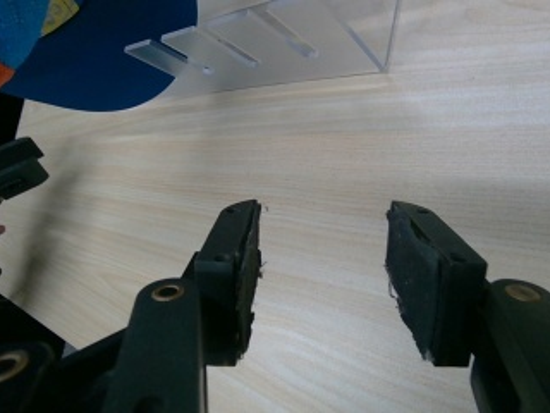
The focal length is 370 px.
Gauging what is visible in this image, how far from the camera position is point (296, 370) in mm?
192

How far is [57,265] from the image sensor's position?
0.385 meters

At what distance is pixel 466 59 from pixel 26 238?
48.2 centimetres

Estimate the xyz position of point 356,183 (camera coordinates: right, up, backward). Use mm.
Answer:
(42, 12, -190)

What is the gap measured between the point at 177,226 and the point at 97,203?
0.417ft

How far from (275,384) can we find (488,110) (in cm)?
16.9

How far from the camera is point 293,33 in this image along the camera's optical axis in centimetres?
17.0

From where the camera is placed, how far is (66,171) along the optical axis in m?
0.414

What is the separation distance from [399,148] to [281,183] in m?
0.073

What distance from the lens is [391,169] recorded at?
0.179 metres

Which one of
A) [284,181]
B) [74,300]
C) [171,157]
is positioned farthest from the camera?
[74,300]

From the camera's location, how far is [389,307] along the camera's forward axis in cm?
16.8

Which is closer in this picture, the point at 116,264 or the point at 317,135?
the point at 317,135

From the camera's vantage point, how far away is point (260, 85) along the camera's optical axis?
0.245m

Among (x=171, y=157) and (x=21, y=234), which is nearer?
(x=171, y=157)

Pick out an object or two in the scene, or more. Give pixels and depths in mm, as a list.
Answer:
- rack (298, 43): 179 mm

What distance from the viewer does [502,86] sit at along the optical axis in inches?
6.06

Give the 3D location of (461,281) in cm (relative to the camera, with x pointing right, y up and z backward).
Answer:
(3.5, -1.4, -6.8)
